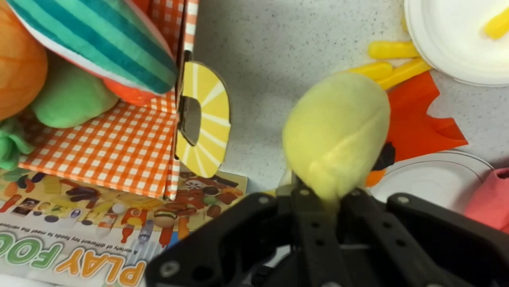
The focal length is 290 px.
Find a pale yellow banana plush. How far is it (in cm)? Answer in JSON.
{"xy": [336, 126], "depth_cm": 13.0}
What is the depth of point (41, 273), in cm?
21.8
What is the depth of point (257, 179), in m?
0.357
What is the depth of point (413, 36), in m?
0.233
